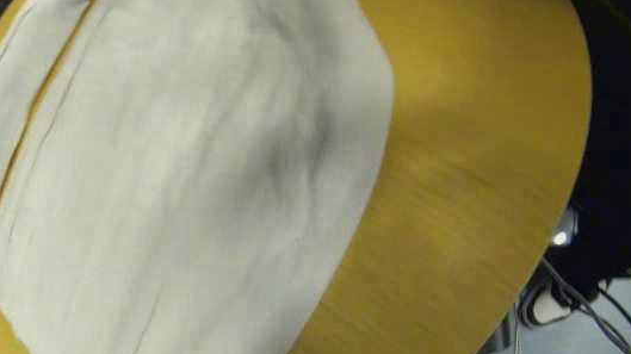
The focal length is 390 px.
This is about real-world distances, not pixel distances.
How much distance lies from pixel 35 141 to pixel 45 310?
15.8 cm

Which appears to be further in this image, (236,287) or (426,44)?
(426,44)

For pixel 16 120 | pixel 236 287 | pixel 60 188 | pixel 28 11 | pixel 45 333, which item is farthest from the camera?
pixel 28 11

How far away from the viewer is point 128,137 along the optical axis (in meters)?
0.200

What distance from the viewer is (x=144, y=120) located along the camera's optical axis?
0.201m

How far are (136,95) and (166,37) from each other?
0.050 meters

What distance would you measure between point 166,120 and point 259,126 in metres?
0.058

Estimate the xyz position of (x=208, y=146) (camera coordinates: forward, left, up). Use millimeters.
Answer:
(178, 50, 17)

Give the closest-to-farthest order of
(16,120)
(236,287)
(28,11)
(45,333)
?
(236,287) < (45,333) < (16,120) < (28,11)

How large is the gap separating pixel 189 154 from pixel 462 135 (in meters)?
0.126

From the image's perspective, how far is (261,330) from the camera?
0.454 ft

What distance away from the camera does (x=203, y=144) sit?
0.587 ft

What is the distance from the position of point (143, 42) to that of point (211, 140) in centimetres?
11.4

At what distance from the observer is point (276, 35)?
7.33 inches

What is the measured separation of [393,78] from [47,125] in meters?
0.247

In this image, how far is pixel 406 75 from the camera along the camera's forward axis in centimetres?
16.7

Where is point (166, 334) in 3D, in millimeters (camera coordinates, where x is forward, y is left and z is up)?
(147, 65, -80)

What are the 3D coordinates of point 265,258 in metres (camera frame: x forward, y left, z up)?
(0.150, 0.020, -0.037)

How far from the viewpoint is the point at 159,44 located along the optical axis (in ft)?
0.719

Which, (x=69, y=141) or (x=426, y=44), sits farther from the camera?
(x=69, y=141)

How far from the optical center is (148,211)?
0.177 m

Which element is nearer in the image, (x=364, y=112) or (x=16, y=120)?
(x=364, y=112)

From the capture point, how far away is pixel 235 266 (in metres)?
0.151
